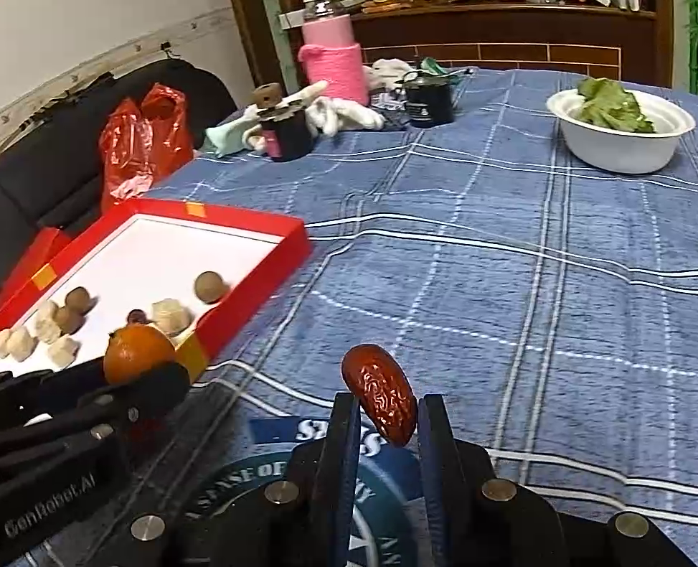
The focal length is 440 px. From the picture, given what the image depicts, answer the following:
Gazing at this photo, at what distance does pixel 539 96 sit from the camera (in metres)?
0.513

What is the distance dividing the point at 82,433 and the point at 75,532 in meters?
0.133

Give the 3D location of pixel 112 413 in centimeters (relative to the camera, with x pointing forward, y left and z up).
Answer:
(13.4, 8.3, -4.4)

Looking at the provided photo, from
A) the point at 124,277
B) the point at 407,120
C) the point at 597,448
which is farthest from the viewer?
the point at 407,120

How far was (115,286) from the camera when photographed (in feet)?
1.194

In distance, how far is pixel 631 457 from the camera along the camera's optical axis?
15.7 cm

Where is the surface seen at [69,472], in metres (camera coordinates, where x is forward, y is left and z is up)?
(0.094, 0.076, -0.050)

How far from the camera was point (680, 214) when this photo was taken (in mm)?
280

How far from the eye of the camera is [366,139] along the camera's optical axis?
48.5 cm

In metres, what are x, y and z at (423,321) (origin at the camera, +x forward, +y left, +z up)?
(0.258, -0.044, -0.023)

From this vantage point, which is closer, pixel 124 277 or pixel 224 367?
pixel 224 367

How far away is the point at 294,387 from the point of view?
23.9cm

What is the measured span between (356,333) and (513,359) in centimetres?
9.2

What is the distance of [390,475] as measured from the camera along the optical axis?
180mm

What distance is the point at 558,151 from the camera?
1.295ft

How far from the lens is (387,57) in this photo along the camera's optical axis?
49.17 inches

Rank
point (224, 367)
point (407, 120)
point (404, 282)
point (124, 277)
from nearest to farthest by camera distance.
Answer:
point (224, 367), point (404, 282), point (124, 277), point (407, 120)

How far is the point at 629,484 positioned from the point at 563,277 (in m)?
0.141

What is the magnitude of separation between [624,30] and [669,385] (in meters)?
1.117

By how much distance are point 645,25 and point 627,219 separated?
3.179ft

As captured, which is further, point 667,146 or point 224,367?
point 667,146

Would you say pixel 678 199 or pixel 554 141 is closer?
pixel 678 199

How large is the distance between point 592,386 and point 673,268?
0.120m
